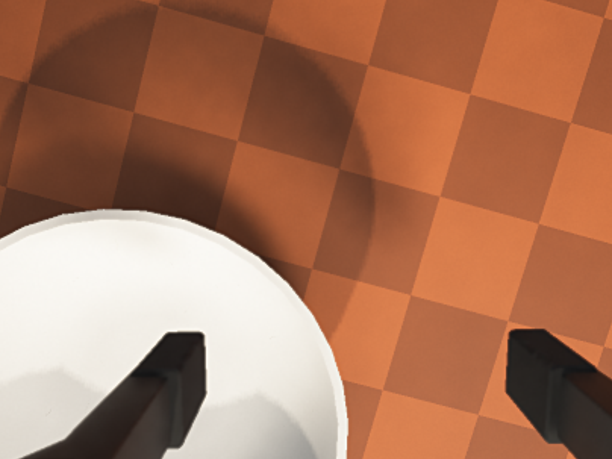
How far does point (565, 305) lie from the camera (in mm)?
150

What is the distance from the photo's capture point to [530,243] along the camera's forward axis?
148mm

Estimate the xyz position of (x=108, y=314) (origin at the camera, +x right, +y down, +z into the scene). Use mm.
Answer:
(-74, 31, 154)

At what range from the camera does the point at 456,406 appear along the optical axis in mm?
158

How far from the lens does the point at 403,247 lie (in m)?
0.150

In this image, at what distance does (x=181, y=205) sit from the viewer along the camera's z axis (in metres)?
0.151

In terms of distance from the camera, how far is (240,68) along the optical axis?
143 millimetres

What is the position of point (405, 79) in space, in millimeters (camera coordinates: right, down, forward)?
(37, -56, 141)

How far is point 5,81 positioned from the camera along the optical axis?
0.147 metres

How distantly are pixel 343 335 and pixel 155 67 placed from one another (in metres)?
0.123

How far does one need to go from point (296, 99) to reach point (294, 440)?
0.407ft

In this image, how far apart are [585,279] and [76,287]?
0.625 feet

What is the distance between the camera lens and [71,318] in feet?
0.502

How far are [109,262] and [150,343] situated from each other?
0.114 ft
